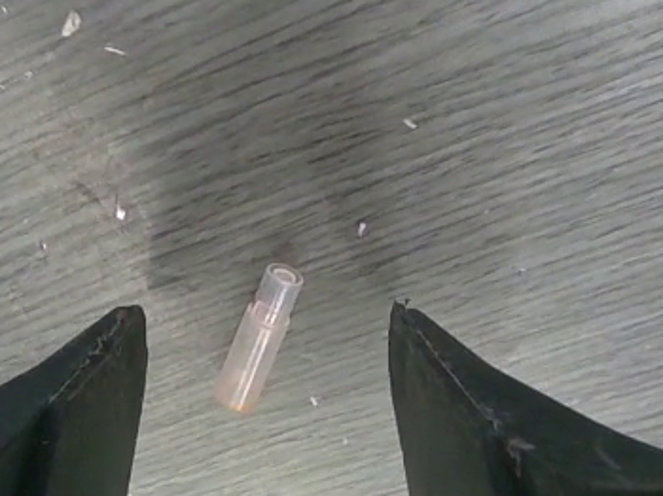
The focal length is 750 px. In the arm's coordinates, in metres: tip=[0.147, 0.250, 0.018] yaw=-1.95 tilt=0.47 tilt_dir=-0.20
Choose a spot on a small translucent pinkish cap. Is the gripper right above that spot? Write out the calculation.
Small translucent pinkish cap: pixel (268, 317)
Where the gripper would land: (264, 305)
Error right in the picture ~ 0.000 m
Error up in the picture ~ -0.003 m
Picture right, in the arm's axes = (cos(yaw), sin(yaw)) = (cos(-1.95), sin(-1.95)) = (-0.370, -0.929)
Picture up, in the arm's axes = (-sin(yaw), cos(yaw)) = (0.929, -0.370)
Move = error right * picture right + error up * picture up = 0.000 * (-0.370, -0.929) + (-0.003) * (0.929, -0.370) = (-0.003, 0.001) m
New position = tip + move = (0.147, 0.250) + (-0.003, 0.001) = (0.144, 0.251) m
Distance to move = sqrt((-0.003)**2 + 0.001**2) = 0.003 m
Lined up (within 0.02 m)? 0.003 < 0.02, so yes
